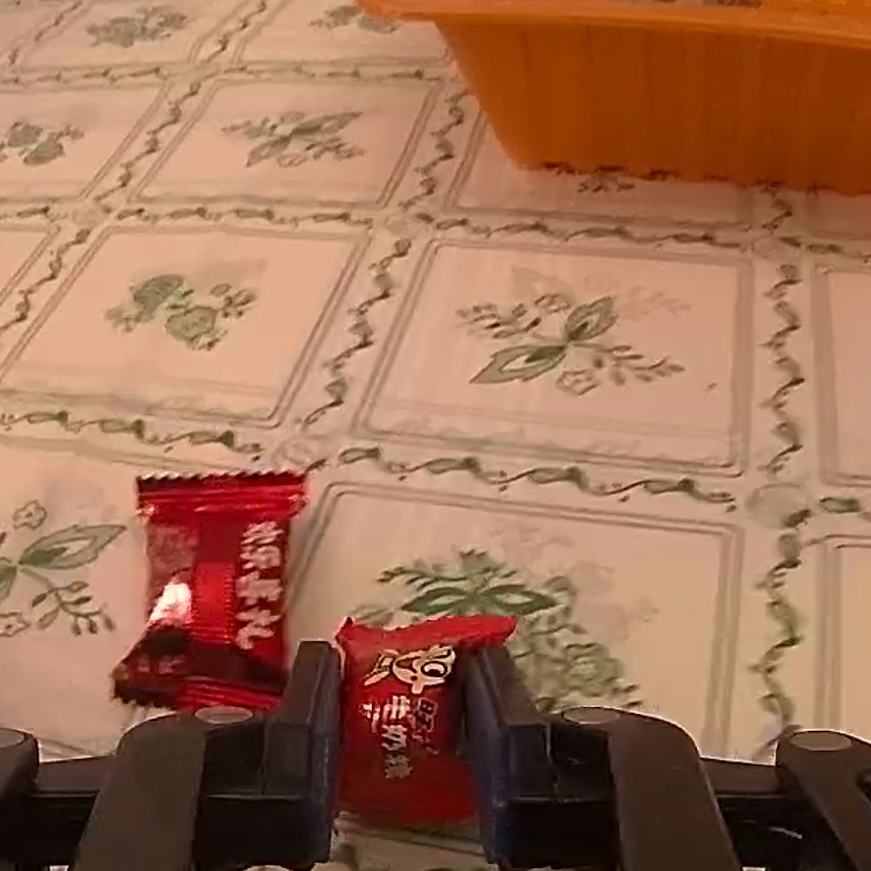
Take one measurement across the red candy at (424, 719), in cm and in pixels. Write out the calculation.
Physical size ≈ 2.8 cm
Opposite edges: (424, 622), (424, 831)
Size in the image = 831 - 622 = 209 px
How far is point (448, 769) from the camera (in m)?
0.123
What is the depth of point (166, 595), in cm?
18.5
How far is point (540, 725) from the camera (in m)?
0.101
